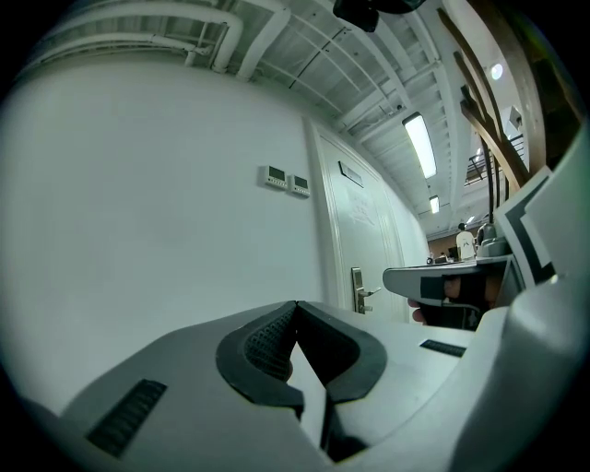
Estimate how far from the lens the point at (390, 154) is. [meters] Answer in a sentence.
I'd estimate 1.745 metres.
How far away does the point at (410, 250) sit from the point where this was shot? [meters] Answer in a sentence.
The depth is 1.591 metres.
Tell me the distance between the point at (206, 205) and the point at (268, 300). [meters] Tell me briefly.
About 0.314 metres, straight-line.
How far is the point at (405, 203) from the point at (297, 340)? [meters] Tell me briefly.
Best guess: 3.180 metres.
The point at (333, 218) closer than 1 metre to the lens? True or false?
True.
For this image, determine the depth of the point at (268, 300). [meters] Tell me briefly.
Close to 0.365 metres.
